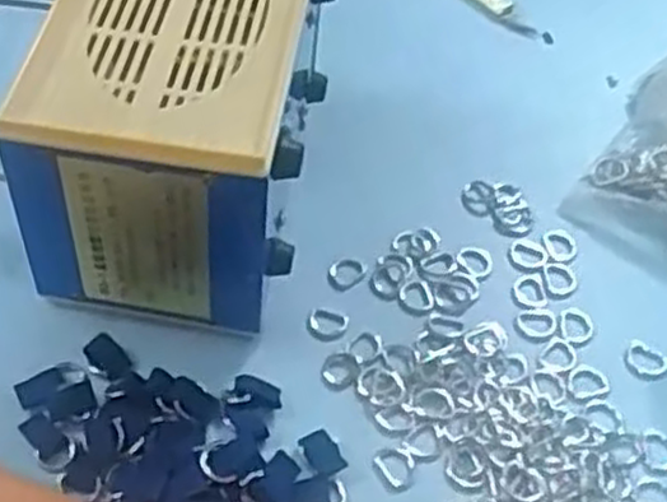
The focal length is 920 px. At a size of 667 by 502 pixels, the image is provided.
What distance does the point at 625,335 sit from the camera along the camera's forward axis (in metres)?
0.460

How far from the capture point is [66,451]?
0.392m

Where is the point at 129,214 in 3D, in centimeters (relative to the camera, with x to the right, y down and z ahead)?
(-8.4, -1.5, 37.4)

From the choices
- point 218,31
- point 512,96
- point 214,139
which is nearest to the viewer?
point 214,139

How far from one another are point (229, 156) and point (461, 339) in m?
0.164

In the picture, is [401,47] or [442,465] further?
[401,47]

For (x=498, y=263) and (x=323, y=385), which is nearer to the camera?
(x=323, y=385)

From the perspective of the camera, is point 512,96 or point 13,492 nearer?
point 13,492

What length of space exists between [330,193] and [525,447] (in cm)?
16.4

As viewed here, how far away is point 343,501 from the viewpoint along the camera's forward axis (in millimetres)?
392

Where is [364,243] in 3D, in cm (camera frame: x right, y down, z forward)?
(1.5, -0.4, 47.5)

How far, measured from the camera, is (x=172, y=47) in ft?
1.250

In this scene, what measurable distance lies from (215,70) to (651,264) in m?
0.247

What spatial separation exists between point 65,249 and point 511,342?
211 mm

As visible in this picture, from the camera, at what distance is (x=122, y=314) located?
0.433m

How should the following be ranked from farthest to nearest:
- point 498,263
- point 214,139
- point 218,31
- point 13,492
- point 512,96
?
1. point 512,96
2. point 498,263
3. point 218,31
4. point 214,139
5. point 13,492

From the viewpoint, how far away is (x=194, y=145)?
0.341m

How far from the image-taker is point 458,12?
1.979ft

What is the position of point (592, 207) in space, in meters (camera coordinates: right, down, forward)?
(0.132, -0.023, 0.503)

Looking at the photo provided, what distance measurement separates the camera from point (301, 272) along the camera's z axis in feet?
1.504

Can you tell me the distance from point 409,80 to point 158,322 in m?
0.232

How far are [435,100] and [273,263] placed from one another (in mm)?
187

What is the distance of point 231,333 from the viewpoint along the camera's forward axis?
43.5cm
